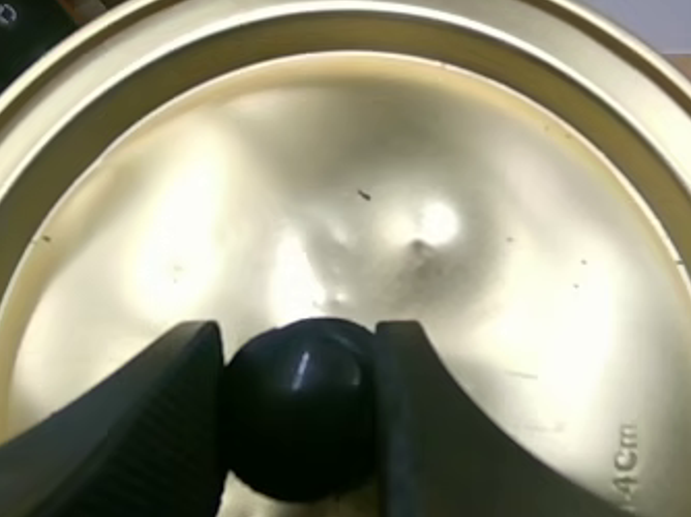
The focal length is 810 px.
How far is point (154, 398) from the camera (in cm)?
9.6
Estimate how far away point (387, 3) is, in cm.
14.6
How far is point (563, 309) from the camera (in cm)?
13.9
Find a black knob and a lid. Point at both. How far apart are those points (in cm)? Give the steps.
Black knob: at (296, 389), depth: about 11.7 cm
Lid: at (365, 137), depth: about 15.0 cm
Offset in the image plane: about 3.8 cm
Depth offset = 15.0 - 11.7 = 3.3 cm
Distance = sqrt(offset in the image plane^2 + depth offset^2) = sqrt(3.8^2 + 3.3^2) = 5.0 cm
